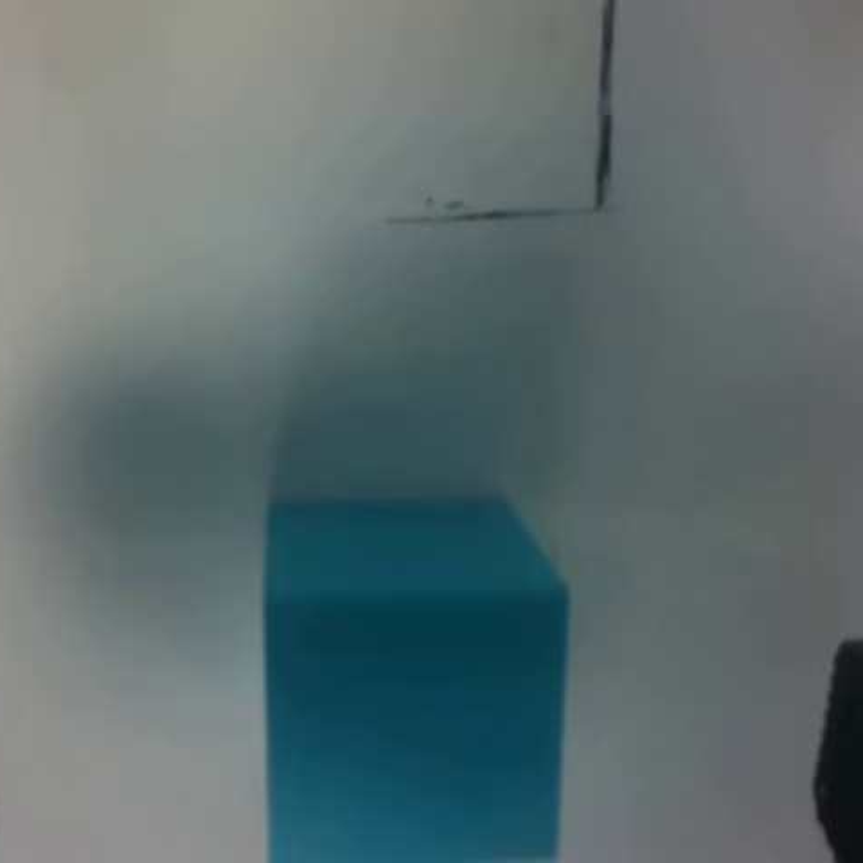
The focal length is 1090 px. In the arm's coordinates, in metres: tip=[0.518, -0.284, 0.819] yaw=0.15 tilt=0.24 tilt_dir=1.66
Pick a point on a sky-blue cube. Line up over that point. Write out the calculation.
Sky-blue cube: pixel (412, 646)
Going straight down, the gripper lands at: (364, 644)
Error right in the picture ≈ 0.007 m
Error up in the picture ≈ 0.000 m
Picture right, in the arm's axes = (cos(yaw), sin(yaw)) = (cos(0.15), sin(0.15)) = (0.989, 0.149)
Picture up, in the arm's axes = (-sin(yaw), cos(yaw)) = (-0.149, 0.989)
Move = error right × picture right + error up × picture up = 0.007 × (0.989, 0.149) + 0.000 × (-0.149, 0.989) = (0.007, 0.001) m
Target = tip + move = (0.518, -0.284) + (0.007, 0.001) = (0.525, -0.283) m
Distance to move = √(0.007² + 0.001²) = 0.007 m
Lined up already (within 0.02 m)? 0.007 < 0.02, so yes
